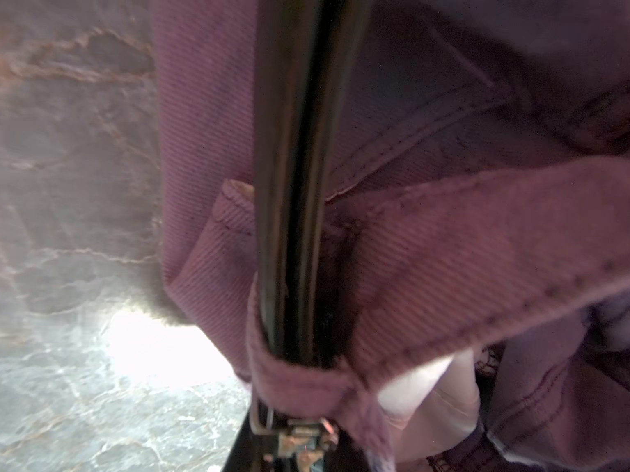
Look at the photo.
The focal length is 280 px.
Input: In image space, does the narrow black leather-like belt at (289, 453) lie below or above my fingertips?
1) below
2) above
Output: 1
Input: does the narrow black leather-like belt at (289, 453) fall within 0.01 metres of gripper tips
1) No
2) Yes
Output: 1
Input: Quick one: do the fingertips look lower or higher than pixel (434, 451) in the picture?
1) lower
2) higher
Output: 2
